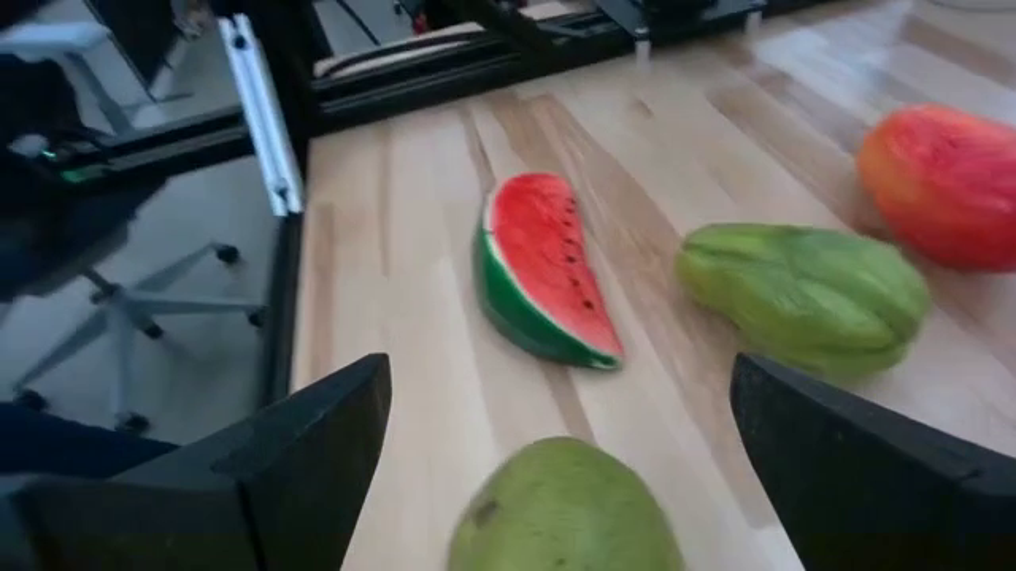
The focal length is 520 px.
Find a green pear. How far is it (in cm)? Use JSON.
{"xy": [562, 514], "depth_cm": 13.6}
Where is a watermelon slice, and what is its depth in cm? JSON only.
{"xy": [542, 300], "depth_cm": 24.9}
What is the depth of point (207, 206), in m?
1.87
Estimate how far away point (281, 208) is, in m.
0.38
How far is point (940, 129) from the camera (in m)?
0.25
